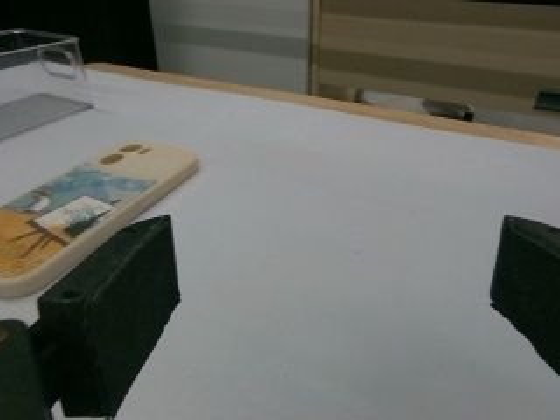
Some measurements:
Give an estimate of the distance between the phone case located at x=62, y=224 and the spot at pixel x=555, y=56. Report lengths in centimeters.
141.4 cm
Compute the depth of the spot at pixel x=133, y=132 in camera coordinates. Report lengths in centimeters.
39.1 cm
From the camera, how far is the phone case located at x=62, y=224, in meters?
0.243 m
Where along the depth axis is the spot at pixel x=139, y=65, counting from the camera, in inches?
59.2 in
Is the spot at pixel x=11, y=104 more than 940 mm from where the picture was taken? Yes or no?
no
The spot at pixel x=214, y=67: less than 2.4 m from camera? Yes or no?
yes
